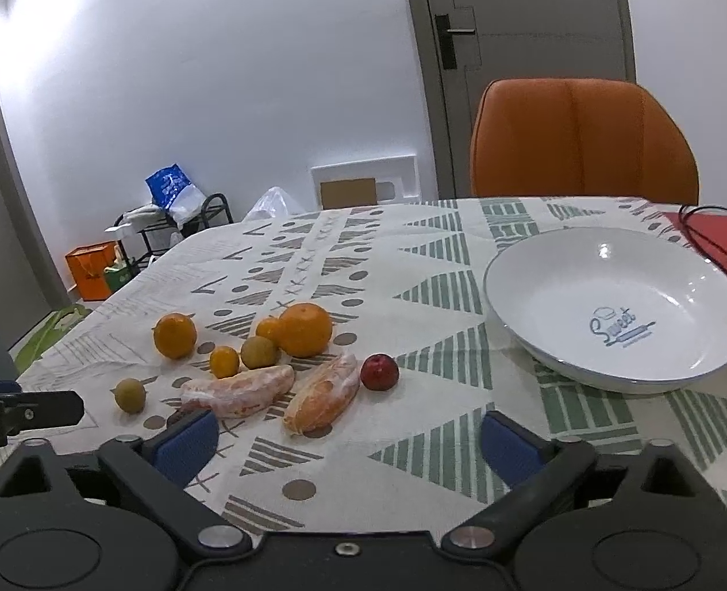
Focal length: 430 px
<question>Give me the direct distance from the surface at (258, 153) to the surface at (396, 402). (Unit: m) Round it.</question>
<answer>About 1.83 meters.</answer>
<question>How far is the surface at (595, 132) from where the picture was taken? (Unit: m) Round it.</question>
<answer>About 0.72 meters.</answer>
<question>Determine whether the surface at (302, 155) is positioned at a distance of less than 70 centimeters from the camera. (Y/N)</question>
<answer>N.</answer>
